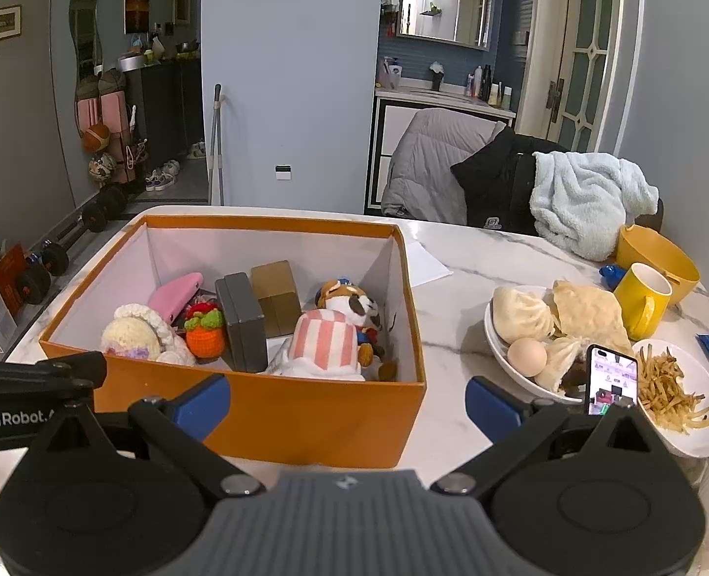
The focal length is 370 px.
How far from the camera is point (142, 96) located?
2221 mm

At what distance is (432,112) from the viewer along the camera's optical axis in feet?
3.106

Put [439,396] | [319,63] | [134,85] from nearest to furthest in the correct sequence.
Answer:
[439,396], [319,63], [134,85]

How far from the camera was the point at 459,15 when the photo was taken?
6.163 ft

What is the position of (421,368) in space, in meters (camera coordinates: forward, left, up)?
(0.229, -0.043, -0.051)

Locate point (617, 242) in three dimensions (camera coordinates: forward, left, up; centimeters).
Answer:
(55.5, -49.1, 8.6)

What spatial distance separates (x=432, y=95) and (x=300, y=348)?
1.985 m

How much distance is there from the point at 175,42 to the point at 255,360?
3.926 m

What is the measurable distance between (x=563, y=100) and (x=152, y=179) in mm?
2872

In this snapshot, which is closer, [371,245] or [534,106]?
[371,245]

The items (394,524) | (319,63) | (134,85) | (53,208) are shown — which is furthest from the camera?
(134,85)

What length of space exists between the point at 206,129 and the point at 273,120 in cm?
37.2

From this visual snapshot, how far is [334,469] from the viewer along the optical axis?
28.0cm

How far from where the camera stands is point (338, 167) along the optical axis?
193.4cm

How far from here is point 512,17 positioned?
1617mm

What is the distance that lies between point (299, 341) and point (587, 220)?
594 millimetres

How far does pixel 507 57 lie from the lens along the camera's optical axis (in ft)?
5.779

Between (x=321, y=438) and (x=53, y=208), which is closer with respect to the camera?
(x=321, y=438)

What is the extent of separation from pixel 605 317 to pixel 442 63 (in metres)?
2.195

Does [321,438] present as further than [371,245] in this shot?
No

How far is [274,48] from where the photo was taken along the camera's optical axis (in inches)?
59.67

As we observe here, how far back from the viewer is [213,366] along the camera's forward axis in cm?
34.7

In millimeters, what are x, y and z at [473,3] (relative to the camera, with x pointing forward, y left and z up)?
(1827, -804, 1917)
